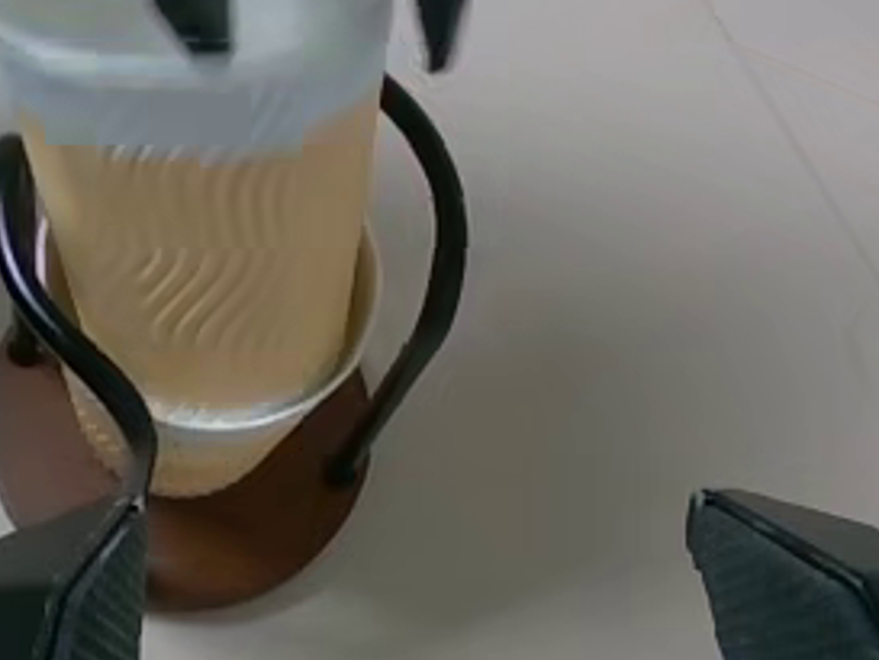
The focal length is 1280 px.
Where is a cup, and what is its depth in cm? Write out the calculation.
Pixel: (207, 185)
Edges: (21, 129), (369, 173)
Span in pixels = √((369 − 21)² + (173 − 129)²) = 351 px
Real span ≈ 6.3 cm
Depth = focal length × real span ÷ span in pixels = 1280 × 6.3 ÷ 351 = 23.0 cm
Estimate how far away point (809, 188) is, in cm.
40.6
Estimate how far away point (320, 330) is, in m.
0.26
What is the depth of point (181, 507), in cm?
33.6
